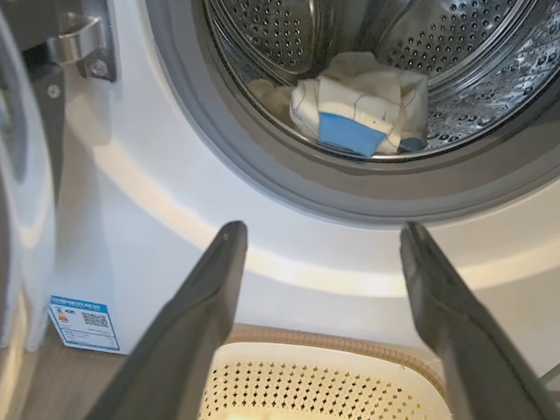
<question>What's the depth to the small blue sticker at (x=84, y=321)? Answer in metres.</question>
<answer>0.470 metres.</answer>
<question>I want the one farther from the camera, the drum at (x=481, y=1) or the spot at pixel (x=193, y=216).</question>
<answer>The drum at (x=481, y=1).</answer>
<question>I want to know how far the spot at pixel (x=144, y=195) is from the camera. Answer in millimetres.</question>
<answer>329 millimetres.</answer>
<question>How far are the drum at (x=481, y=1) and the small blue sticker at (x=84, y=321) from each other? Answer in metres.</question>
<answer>0.638 metres.</answer>
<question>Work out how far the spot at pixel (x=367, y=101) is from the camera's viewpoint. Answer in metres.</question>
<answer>0.365 metres.</answer>
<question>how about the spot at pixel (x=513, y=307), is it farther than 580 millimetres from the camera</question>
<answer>Nope.</answer>
